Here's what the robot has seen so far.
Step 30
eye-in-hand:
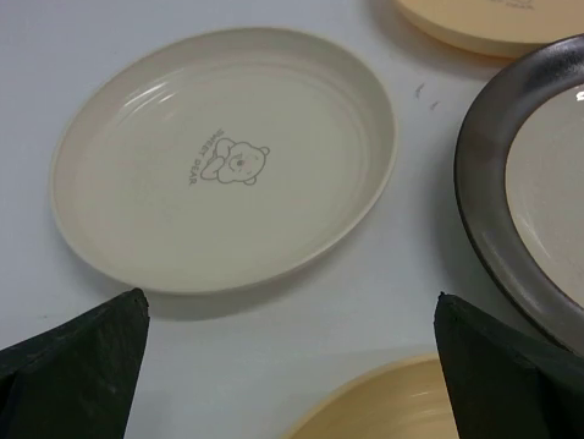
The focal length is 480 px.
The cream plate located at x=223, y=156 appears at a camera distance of 294 millimetres.
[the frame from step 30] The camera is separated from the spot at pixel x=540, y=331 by 188 millimetres.
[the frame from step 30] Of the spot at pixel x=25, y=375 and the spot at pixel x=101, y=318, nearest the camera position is the spot at pixel x=25, y=375.
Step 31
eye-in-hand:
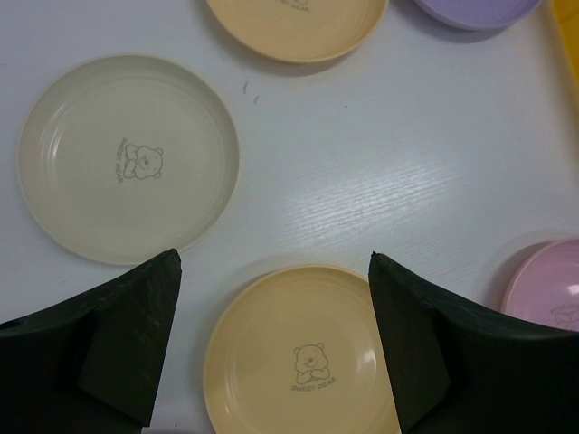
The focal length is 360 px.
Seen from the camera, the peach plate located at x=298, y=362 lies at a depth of 341 millimetres.
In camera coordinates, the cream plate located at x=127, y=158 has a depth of 340 millimetres.
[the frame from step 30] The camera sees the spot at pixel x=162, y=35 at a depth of 385 millimetres.
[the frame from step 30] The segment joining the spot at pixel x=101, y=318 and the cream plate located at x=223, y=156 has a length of 184 millimetres.
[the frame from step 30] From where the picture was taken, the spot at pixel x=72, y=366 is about 103 millimetres away.
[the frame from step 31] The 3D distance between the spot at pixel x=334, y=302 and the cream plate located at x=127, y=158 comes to 245 millimetres.
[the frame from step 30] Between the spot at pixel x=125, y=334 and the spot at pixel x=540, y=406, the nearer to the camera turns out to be the spot at pixel x=540, y=406.
